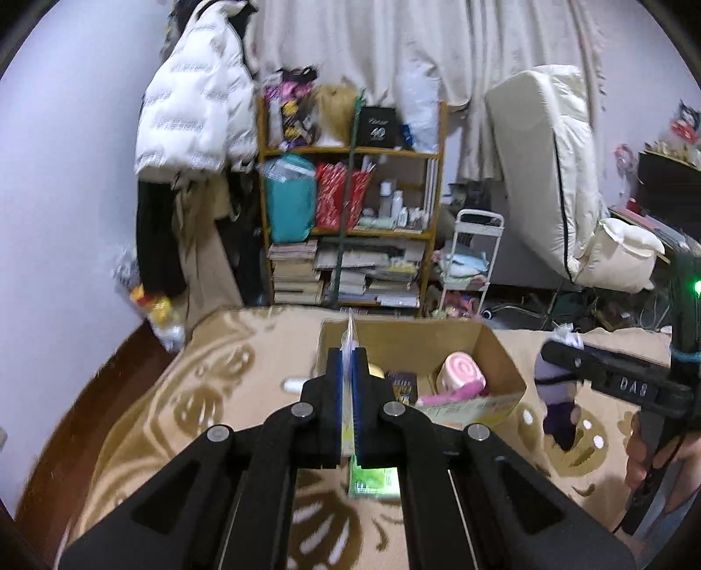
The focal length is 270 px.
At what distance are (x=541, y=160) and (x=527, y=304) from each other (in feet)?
3.029

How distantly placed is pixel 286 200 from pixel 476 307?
1.093m

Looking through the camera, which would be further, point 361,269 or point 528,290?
point 528,290

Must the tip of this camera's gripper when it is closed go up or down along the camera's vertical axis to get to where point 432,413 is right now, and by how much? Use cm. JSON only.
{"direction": "down", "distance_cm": 9.5}

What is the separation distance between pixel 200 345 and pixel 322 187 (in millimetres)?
730

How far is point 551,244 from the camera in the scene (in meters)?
0.723

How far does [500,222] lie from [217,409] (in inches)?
39.76

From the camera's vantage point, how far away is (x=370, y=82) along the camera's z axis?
0.889 m

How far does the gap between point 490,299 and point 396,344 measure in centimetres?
126.4

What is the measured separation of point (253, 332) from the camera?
51.5 cm

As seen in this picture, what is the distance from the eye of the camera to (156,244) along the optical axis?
0.785m

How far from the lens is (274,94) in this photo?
764 millimetres

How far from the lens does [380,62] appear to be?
817 millimetres

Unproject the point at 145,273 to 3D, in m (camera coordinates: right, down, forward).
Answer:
(-0.750, -0.046, 0.805)

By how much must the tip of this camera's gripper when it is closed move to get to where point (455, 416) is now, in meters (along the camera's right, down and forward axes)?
(0.119, 0.107, 0.122)

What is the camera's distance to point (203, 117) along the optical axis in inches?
22.46

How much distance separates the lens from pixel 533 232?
2.735 ft

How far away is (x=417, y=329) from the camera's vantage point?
37.3 centimetres

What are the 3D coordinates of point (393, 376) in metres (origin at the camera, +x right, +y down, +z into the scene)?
(0.070, 0.135, 0.383)

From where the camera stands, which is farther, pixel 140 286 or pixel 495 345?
pixel 140 286

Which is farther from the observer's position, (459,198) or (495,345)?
(459,198)

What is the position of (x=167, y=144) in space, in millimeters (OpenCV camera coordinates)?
(-462, -365, 511)

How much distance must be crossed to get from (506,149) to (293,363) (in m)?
1.125

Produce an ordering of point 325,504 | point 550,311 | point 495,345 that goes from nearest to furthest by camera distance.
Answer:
point 325,504, point 495,345, point 550,311

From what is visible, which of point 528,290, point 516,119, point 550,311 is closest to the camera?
point 516,119

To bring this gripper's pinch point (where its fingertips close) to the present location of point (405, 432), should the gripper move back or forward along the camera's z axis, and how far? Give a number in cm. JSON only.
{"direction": "back", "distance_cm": 6.5}

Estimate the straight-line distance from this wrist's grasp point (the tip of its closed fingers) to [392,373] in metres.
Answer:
0.286
